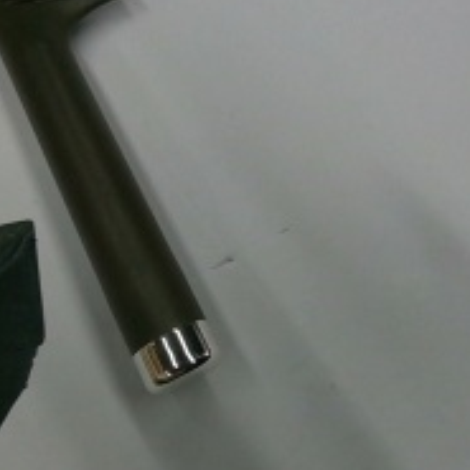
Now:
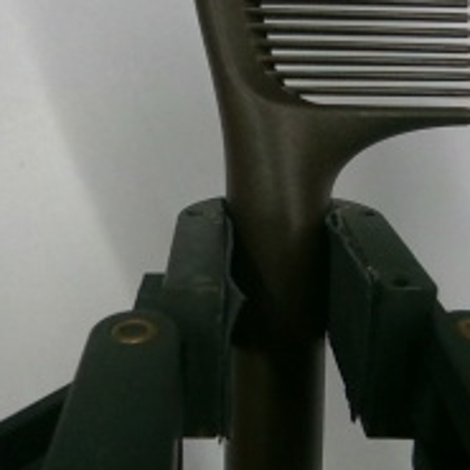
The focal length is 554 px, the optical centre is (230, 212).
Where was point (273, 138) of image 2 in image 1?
moved
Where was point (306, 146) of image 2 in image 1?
moved
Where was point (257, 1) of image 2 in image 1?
moved
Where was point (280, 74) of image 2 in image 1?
moved
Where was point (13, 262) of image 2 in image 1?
out of view
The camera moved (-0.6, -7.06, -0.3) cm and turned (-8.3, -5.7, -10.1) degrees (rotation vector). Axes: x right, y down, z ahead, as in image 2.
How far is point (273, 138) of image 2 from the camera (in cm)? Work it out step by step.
In image 1: it moved, so can't triangulate
Depth ≈ 8.3 cm
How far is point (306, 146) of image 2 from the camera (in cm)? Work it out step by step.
In image 1: it moved, so can't triangulate
Depth ≈ 8.3 cm
